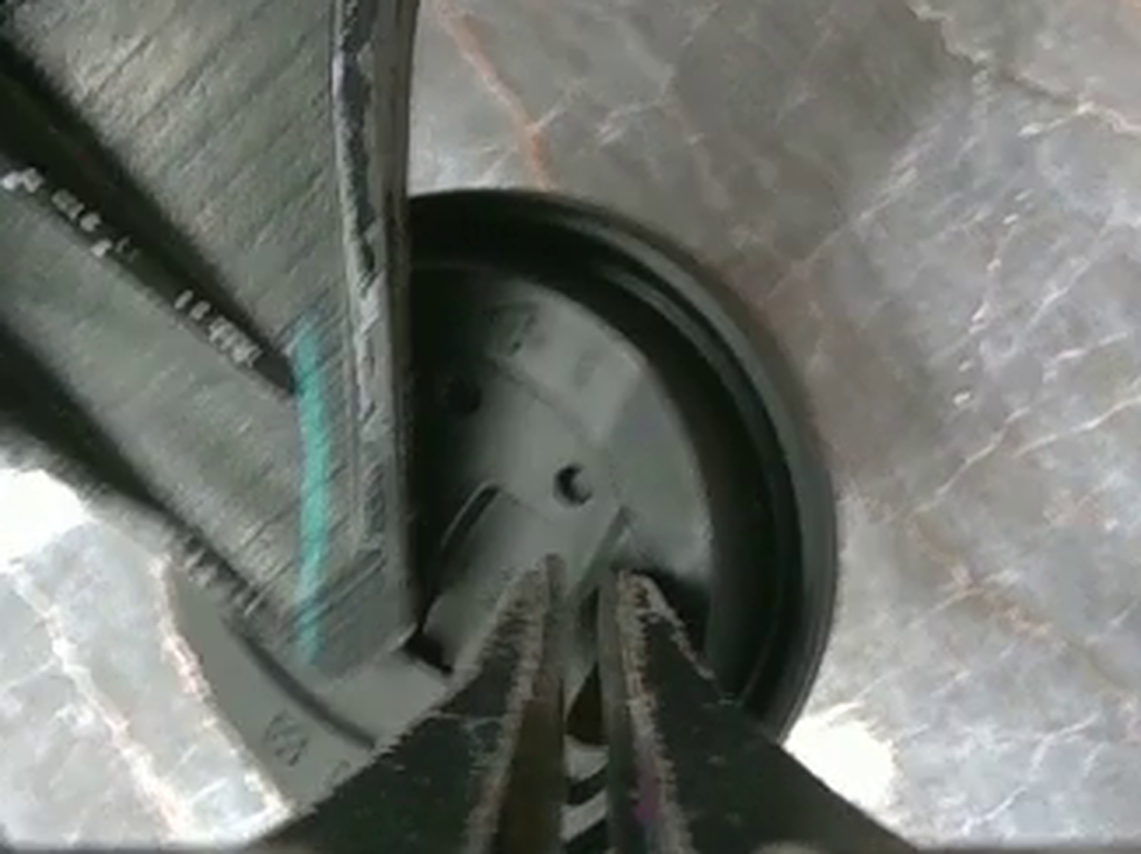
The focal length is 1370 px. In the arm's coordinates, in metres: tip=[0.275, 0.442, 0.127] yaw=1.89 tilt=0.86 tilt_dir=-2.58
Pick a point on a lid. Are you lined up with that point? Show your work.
Lid: pixel (663, 467)
Spot straight below the gripper: (585, 607)
Error right in the picture ≈ 0.007 m
Error up in the picture ≈ 0.015 m
Picture right, in the arm's axes = (cos(yaw), sin(yaw)) = (cos(1.89), sin(1.89)) = (-0.314, 0.949)
Picture up, in the arm's axes = (-sin(yaw), cos(yaw)) = (-0.949, -0.314)
Move = error right × picture right + error up × picture up = 0.007 × (-0.314, 0.949) + 0.015 × (-0.949, -0.314) = (-0.016, 0.002) m
New position = tip + move = (0.275, 0.442) + (-0.016, 0.002) = (0.259, 0.444) m
Length of the move = √((-0.016)² + 0.002²) = 0.016 m
Lined up (within 0.02 m)? 0.016 < 0.02, so yes
